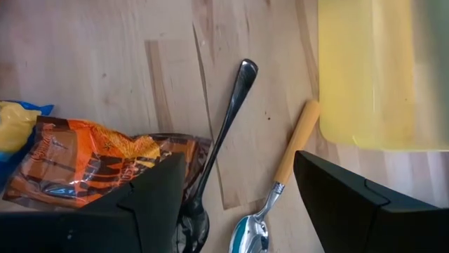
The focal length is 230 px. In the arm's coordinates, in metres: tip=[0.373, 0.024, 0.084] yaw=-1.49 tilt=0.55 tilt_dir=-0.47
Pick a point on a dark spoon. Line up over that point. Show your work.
Dark spoon: at (223, 133)
Where the gripper would land: (203, 157)
Gap right in the image ≈ 0.019 m
Gap up in the image ≈ 0.022 m
Image right, in the arm's axes = (cos(yaw), sin(yaw)) = (cos(-1.49), sin(-1.49)) = (0.081, -0.997)
Image up, in the arm's axes = (-sin(yaw), cos(yaw)) = (0.997, 0.081)
Move = gap right × image right + gap up × image up = 0.019 × (0.081, -0.997) + 0.022 × (0.997, 0.081) = (0.023, -0.017) m
Target = tip + move = (0.373, 0.024) + (0.023, -0.017) = (0.396, 0.007) m
Length of the move = √(0.023² + (-0.017)²) = 0.029 m
Already lined up (within 0.02 m)? 0.029 ≥ 0.02, so no
